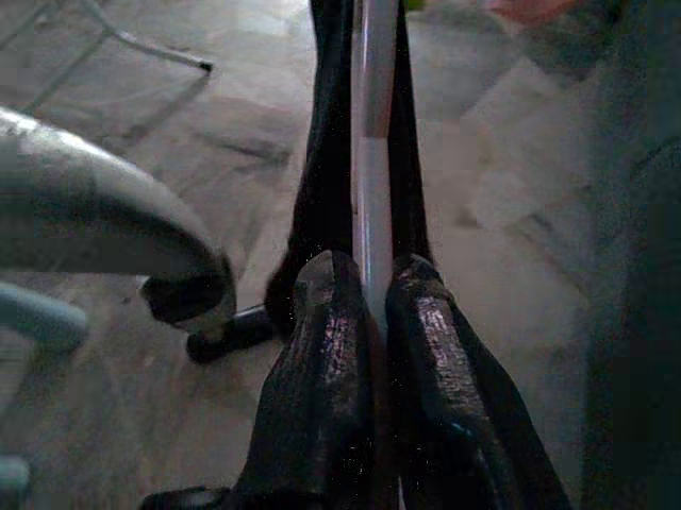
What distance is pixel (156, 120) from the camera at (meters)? 0.972 m
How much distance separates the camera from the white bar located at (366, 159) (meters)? 0.104 m
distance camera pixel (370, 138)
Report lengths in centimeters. 10.6 cm
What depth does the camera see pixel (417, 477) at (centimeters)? 6.3 cm
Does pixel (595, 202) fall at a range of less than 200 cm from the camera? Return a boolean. True
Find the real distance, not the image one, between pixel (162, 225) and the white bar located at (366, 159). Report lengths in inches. 10.4 in
